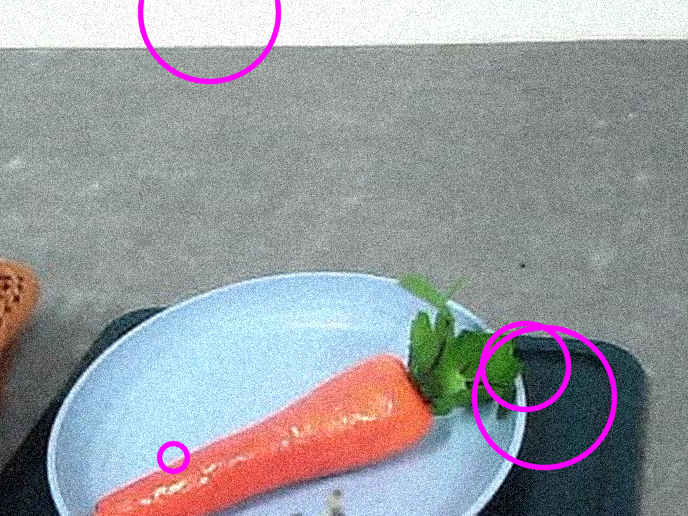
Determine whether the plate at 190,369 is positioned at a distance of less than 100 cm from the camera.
Yes.
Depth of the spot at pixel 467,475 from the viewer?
Approximately 39 cm.
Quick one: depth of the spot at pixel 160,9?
Approximately 82 cm.
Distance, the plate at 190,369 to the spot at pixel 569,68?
Approximately 39 cm.
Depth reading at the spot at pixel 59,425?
Approximately 41 cm.
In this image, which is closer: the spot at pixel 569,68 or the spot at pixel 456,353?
The spot at pixel 456,353.
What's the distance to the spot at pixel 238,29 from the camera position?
Approximately 81 cm.
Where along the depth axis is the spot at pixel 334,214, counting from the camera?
Approximately 59 cm.
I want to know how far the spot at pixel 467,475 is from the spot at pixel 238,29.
Approximately 52 cm.
